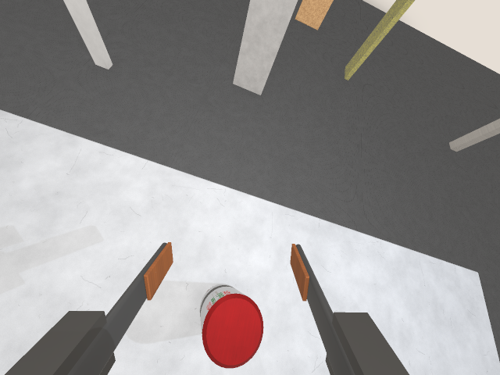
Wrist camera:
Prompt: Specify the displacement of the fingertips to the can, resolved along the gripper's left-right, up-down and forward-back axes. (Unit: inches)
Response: 0.3 inches to the left, then 4.3 inches down, then 1.2 inches forward

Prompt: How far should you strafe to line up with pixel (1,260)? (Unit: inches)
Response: 12.8 inches to the left

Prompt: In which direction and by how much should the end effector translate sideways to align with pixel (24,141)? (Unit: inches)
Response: 14.3 inches to the left

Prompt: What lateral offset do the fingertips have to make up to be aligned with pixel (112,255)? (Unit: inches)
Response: 7.8 inches to the left

